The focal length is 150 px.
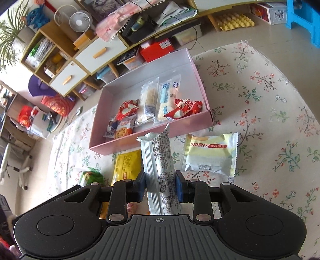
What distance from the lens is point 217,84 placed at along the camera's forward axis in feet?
0.876

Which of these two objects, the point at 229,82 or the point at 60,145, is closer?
the point at 229,82

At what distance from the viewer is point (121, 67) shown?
1097 millimetres

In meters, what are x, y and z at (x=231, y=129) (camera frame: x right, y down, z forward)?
(0.113, -0.014, 0.217)

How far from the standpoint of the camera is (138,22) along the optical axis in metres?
0.701

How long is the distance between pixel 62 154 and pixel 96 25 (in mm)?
977

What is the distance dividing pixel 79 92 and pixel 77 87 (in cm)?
5.1

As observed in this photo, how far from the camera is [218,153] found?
199 millimetres

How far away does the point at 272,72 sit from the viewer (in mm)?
212

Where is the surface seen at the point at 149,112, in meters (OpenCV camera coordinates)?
(-0.020, -0.048, 0.282)

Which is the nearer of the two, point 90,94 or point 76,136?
point 76,136

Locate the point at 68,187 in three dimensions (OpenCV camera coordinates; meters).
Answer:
(-0.258, 0.139, 0.347)

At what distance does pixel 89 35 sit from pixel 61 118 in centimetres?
102.5

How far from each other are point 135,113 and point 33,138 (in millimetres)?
2238

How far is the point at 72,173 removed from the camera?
0.358 meters

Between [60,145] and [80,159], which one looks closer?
[80,159]

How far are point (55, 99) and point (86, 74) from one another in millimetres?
518

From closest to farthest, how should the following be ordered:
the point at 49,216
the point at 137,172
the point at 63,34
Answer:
the point at 49,216
the point at 137,172
the point at 63,34

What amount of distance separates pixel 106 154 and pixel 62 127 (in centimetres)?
135.0

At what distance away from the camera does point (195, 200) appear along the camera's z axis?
0.072 metres

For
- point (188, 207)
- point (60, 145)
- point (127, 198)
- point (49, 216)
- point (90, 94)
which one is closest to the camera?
point (49, 216)

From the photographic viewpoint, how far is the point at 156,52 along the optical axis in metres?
0.937

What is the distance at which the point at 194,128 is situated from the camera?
0.241 m
